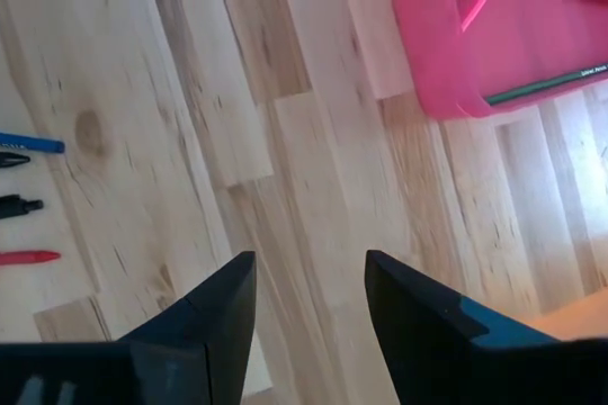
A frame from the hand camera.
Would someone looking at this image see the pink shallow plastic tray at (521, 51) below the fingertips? No.
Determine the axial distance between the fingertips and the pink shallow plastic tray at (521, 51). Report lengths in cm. 21.7 cm.
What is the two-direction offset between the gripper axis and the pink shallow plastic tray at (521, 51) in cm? Right by 18.1 cm; up by 6.8 cm.
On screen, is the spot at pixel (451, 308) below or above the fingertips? Below.
